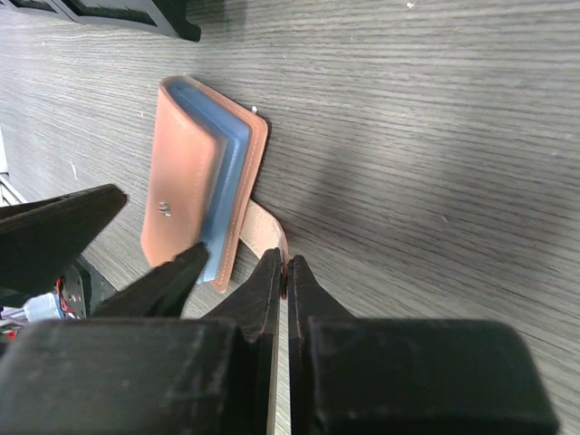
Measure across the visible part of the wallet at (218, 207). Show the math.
Physical size ≈ 9.3 cm
Edges: (210, 280), (231, 102)
Apparent size = √((231 - 210)² + (280 - 102)²) = 179 px
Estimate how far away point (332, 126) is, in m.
0.142
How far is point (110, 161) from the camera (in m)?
0.294
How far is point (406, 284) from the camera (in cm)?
13.4
